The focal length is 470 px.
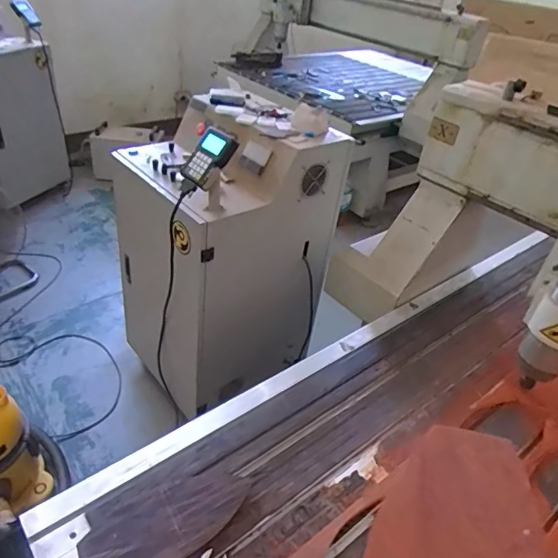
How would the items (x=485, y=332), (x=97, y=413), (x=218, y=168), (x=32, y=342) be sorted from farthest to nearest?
(x=32, y=342) → (x=97, y=413) → (x=485, y=332) → (x=218, y=168)

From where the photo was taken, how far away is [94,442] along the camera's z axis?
5.615 feet

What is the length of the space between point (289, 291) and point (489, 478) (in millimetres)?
1341

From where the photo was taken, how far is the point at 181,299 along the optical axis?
151.8 cm

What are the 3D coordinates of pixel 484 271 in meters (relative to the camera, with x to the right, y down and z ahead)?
(0.656, -0.026, 1.549)

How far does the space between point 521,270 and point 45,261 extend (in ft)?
7.642

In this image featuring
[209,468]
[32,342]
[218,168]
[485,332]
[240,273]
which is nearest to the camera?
[209,468]

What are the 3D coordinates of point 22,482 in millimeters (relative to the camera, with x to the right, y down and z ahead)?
(-855, 678, 1526)

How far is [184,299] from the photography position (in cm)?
152.4

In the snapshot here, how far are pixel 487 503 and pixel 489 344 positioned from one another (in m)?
0.973

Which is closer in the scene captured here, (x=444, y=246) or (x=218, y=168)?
(x=218, y=168)

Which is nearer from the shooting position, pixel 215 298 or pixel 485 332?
pixel 485 332

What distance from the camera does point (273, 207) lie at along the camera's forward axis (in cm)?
140.2

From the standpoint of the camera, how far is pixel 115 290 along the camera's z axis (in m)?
2.509

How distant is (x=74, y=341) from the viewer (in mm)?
2129

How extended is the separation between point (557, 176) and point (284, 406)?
2.652ft

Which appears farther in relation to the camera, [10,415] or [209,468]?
[10,415]

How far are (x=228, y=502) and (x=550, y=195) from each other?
97.9 centimetres

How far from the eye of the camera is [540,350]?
1.034 m

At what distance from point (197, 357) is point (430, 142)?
105.6 cm

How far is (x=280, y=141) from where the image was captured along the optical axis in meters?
1.334

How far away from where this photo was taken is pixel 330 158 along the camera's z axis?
1428 mm

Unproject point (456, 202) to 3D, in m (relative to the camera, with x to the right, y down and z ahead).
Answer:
(0.483, -0.209, 1.316)
